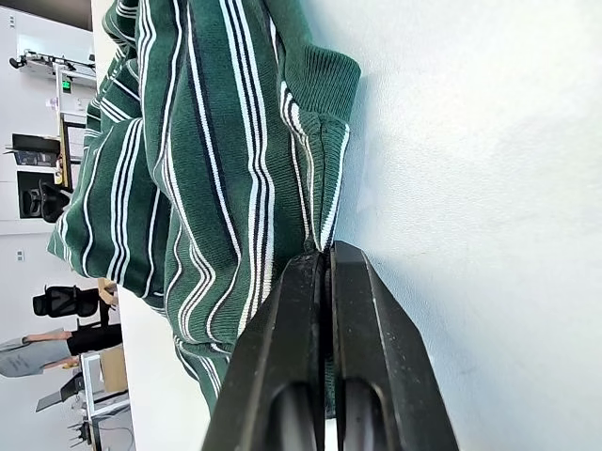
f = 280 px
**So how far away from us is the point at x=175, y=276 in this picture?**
That's 133mm.

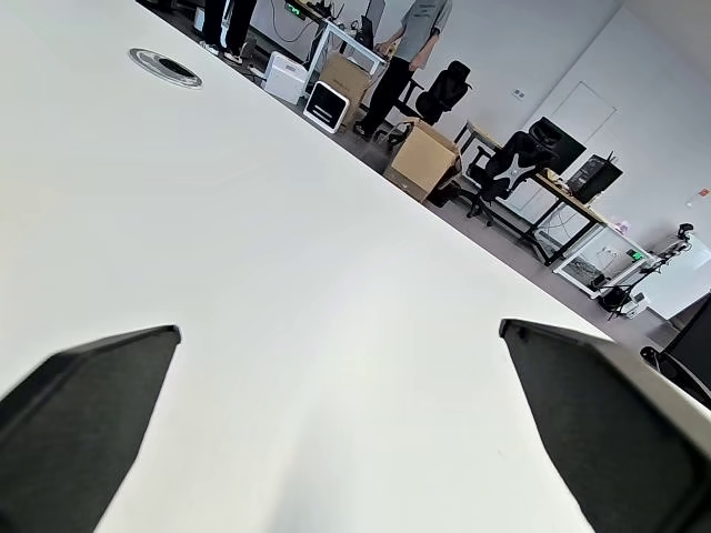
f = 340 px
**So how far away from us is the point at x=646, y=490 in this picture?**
That's 48mm.

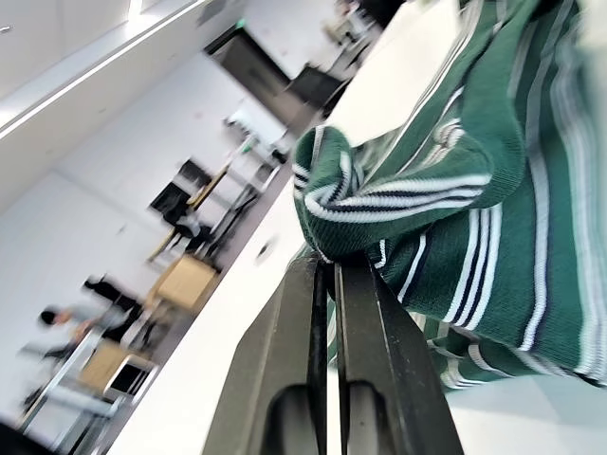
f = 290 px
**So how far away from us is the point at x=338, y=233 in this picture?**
That's 73mm.

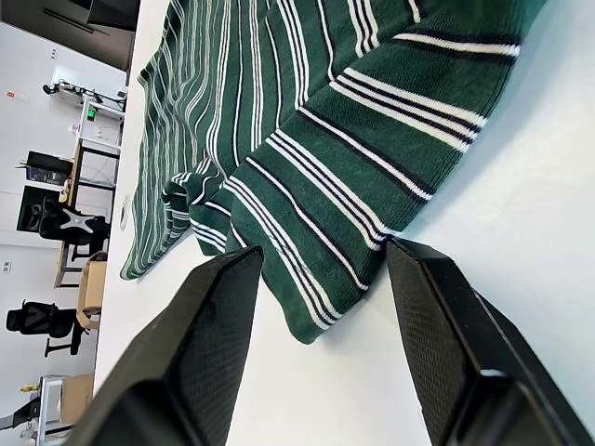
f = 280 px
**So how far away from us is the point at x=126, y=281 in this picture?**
That's 418mm.

